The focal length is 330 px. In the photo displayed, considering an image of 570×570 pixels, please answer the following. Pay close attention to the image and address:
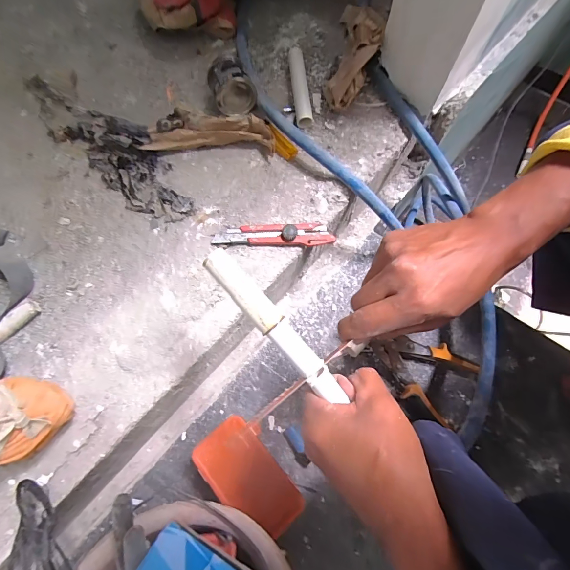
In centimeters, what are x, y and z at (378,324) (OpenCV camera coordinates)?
(7.3, 3.1, 26.0)

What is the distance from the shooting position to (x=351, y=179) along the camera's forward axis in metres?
0.49

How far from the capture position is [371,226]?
0.65m

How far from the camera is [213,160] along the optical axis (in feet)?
1.70

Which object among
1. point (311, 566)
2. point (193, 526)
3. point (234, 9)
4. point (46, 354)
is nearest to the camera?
point (193, 526)

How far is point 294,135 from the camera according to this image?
1.628 ft

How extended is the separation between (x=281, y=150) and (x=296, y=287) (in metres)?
0.23

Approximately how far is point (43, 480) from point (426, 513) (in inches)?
15.17

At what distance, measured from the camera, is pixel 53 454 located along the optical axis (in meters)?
0.36

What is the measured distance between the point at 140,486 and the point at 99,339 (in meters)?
0.23

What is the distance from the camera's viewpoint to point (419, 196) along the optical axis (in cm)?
87.0

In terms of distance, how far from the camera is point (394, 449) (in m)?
0.23

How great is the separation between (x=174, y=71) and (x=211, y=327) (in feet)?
1.53

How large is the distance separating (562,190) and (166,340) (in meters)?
0.42

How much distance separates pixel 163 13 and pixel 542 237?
665 mm

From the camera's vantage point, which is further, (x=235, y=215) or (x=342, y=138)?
(x=342, y=138)

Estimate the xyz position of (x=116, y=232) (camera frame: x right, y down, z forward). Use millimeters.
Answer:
(-240, -75, 471)

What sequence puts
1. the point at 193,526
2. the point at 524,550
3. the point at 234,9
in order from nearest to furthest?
the point at 524,550
the point at 193,526
the point at 234,9

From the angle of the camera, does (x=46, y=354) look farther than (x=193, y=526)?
Yes

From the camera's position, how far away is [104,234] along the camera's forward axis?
46.8 centimetres

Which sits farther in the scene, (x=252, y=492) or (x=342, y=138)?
(x=342, y=138)

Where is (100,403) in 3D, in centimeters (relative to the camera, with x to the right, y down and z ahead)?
(-21.5, 13.8, 38.7)

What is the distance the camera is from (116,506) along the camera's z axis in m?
0.29
